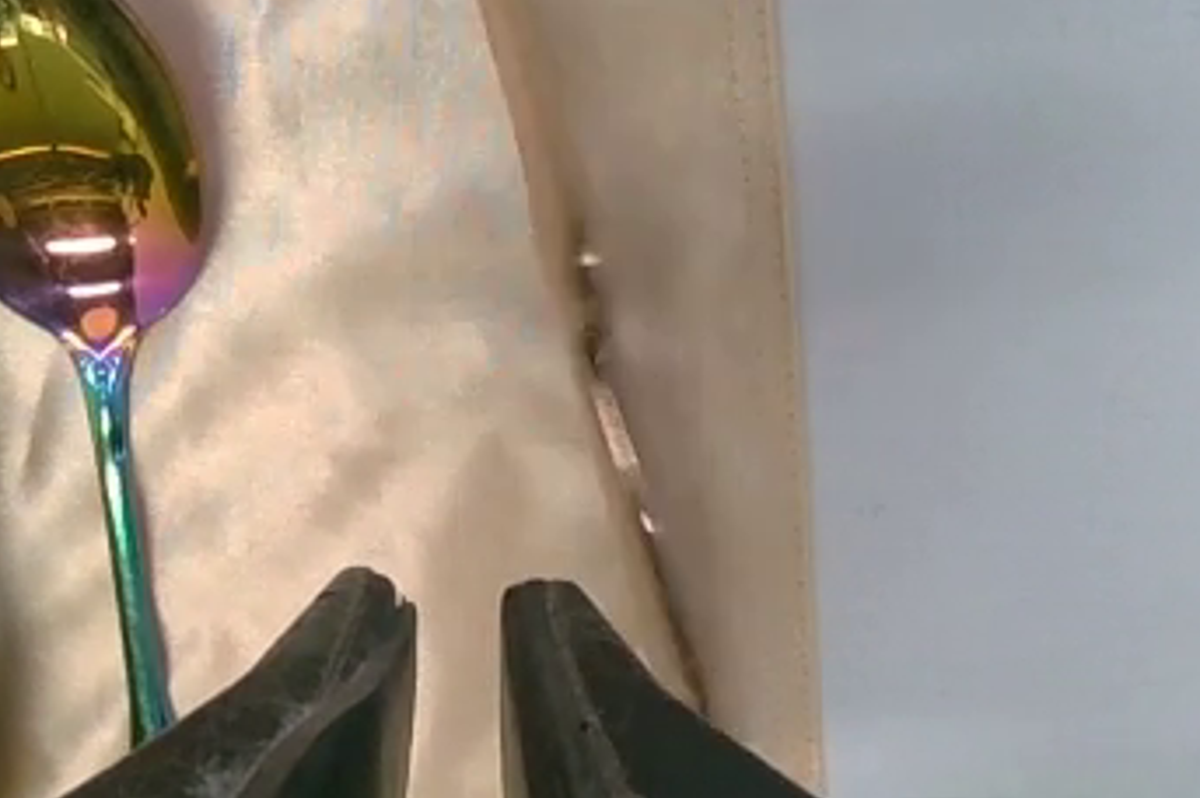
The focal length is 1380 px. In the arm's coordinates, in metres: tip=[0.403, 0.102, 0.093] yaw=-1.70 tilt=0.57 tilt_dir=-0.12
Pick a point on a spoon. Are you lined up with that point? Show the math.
Spoon: at (54, 152)
Going straight down, the gripper lands at: (465, 394)
Error right in the picture ≈ -0.057 m
Error up in the picture ≈ 0.041 m
Picture right, in the arm's axes = (cos(yaw), sin(yaw)) = (cos(-1.70), sin(-1.70)) = (-0.129, -0.992)
Picture up, in the arm's axes = (-sin(yaw), cos(yaw)) = (0.992, -0.129)
Move = error right · picture right + error up · picture up = -0.057 · (-0.129, -0.992) + 0.041 · (0.992, -0.129) = (0.048, 0.051) m
Goal = tip + move = (0.403, 0.102) + (0.048, 0.051) = (0.451, 0.153) m
Distance to move = √(0.048² + 0.051²) = 0.070 m
Lined up (within 0.02 m)? 0.070 ≥ 0.02, so no
